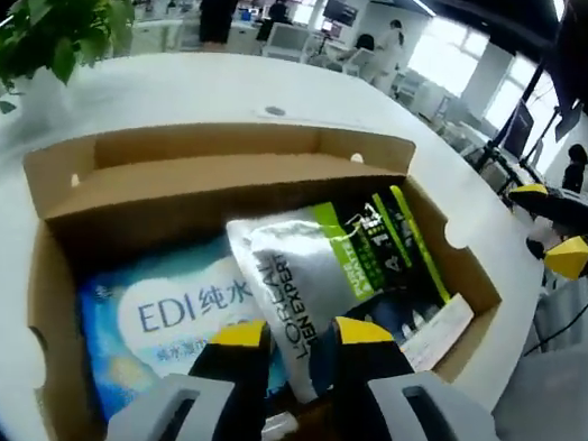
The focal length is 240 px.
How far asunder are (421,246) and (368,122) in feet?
1.488

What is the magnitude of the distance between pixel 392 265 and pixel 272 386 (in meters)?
0.124

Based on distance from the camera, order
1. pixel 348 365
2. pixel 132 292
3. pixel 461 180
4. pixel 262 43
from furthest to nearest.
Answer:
pixel 262 43 > pixel 461 180 > pixel 132 292 > pixel 348 365

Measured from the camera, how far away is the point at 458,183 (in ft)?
1.607

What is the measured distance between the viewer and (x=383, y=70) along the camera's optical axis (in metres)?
2.902

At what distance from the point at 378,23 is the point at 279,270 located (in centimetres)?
655.0

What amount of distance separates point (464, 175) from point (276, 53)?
2.349 m

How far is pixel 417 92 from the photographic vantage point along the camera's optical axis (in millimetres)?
3753

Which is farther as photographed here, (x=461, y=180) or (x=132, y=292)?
(x=461, y=180)

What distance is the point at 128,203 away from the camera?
0.105 m

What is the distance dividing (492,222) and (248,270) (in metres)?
0.578

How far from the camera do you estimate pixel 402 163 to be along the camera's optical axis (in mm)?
219

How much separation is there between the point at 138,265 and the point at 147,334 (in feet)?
0.152

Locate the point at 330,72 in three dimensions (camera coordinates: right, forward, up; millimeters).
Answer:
(159, 908, 664)

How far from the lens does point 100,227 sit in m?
0.103

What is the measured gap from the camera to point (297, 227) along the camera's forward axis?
6.24 inches

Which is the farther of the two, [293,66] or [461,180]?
[293,66]

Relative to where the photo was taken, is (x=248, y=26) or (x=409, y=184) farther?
(x=248, y=26)

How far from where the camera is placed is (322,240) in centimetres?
15.9

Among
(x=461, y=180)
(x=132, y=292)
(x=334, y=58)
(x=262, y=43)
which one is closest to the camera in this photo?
(x=132, y=292)

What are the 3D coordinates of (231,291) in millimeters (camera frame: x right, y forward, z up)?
(-38, 137, -43)

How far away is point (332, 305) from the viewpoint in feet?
0.454

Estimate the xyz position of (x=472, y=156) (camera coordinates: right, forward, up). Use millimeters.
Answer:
(1654, 1680, 588)
